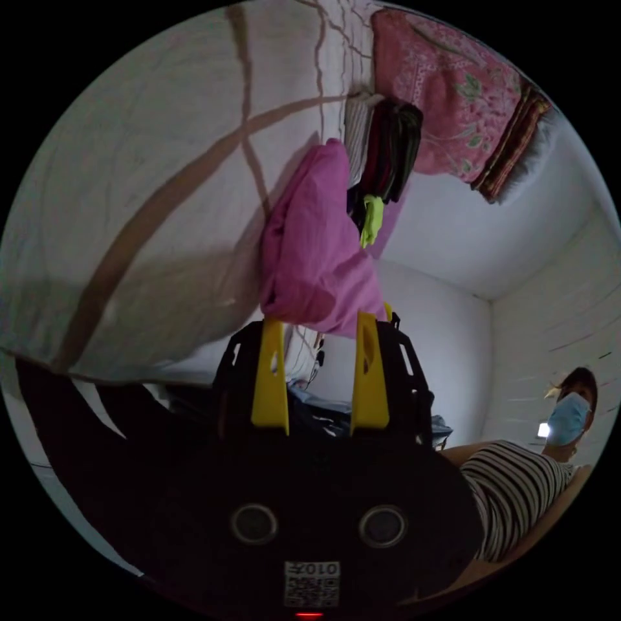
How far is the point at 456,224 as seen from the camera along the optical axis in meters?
1.39

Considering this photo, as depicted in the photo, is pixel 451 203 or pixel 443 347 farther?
pixel 443 347

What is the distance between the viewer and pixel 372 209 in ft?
1.99

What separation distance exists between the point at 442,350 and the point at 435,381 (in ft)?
1.33

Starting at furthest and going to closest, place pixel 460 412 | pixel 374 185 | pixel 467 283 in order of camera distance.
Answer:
pixel 467 283, pixel 460 412, pixel 374 185

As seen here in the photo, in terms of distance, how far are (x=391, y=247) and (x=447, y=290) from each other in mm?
1110

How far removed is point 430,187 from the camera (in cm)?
116.6

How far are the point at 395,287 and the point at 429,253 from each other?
0.63 meters

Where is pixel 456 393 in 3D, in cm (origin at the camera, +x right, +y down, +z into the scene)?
(183.6, 97.6, 175.3)

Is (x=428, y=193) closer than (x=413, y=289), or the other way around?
(x=428, y=193)

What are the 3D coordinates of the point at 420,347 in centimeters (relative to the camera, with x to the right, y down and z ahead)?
(131.1, 37.0, 195.2)

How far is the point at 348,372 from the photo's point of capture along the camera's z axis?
184.4 centimetres

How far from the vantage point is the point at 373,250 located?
7.180 feet

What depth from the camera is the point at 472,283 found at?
2.04 meters

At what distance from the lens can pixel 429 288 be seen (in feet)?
7.21

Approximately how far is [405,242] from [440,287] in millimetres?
911

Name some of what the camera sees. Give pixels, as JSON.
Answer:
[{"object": "small pale sticker", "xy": [311, 584]}]

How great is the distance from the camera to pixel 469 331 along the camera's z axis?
2012 mm
